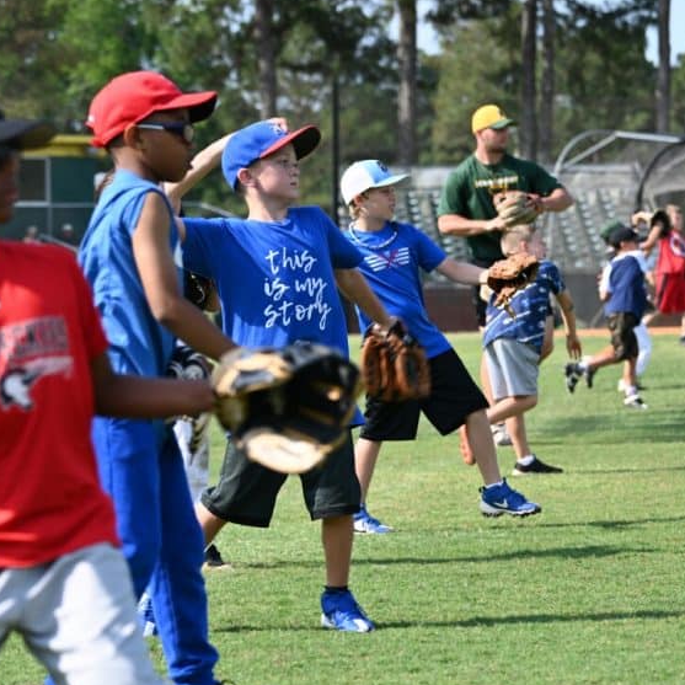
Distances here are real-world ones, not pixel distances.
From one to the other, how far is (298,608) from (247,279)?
1.51 m

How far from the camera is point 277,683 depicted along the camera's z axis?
5.92 metres

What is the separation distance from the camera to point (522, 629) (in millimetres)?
6756

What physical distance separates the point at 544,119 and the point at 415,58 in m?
4.02

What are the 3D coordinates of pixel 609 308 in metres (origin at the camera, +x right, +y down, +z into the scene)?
(2.60, -0.34, 17.68)

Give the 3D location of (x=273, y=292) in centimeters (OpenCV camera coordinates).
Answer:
(-25, -18, 652)

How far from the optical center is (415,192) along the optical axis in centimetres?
4336

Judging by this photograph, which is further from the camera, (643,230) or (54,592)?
(643,230)

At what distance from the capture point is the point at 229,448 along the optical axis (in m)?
7.07

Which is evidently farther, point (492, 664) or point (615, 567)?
point (615, 567)

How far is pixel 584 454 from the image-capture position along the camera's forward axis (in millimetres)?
13240

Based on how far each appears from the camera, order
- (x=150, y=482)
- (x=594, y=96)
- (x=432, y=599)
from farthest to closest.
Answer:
(x=594, y=96), (x=432, y=599), (x=150, y=482)

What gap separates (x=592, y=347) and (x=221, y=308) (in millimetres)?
20209

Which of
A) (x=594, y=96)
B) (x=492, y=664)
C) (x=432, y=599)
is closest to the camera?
(x=492, y=664)

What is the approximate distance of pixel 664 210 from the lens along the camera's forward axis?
2305cm

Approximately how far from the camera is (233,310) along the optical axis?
259 inches

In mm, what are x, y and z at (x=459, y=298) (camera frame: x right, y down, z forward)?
(2286, -867, 35393)

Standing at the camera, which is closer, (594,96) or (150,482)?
(150,482)

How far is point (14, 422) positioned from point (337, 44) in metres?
43.6

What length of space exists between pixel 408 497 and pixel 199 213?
144 feet

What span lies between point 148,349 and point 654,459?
27.1 feet

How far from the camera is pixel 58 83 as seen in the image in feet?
199

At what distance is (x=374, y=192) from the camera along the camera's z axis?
9.09 meters
